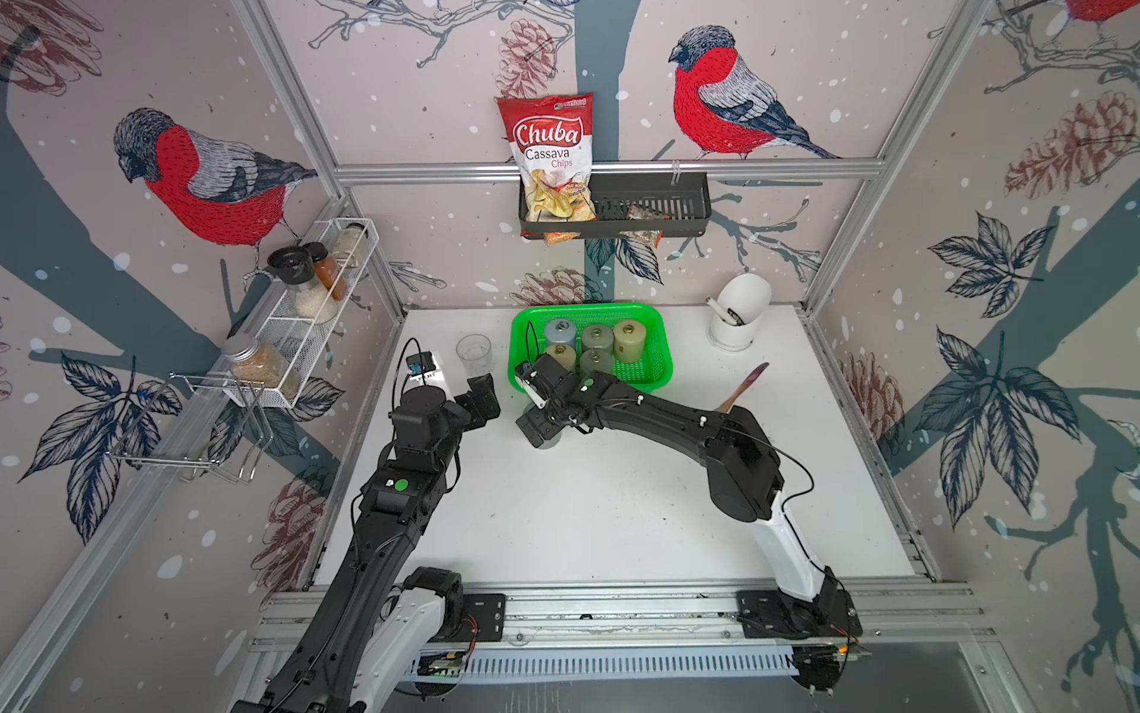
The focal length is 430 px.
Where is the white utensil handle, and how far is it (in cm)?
(725, 315), 106.1 cm
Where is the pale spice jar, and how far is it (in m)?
(347, 240), 0.875 m
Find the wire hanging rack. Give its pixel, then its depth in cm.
(246, 382), 60.8 cm
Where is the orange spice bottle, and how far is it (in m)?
(326, 268), 0.763 m
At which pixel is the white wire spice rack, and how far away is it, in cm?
(271, 365), 62.3 cm
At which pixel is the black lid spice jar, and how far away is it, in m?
(294, 266), 0.687 m
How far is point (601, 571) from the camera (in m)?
0.801
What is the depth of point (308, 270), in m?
0.703
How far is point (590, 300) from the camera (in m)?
1.259
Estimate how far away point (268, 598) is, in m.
0.764
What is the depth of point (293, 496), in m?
0.833
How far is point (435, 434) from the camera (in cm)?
56.3
